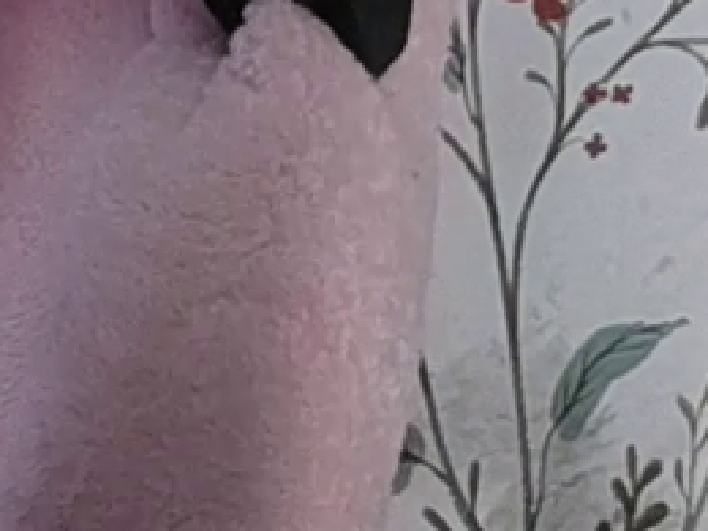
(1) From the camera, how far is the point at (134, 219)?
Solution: 11.7 cm
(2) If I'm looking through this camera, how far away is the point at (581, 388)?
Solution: 14.9 cm
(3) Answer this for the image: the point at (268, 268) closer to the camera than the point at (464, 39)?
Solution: yes
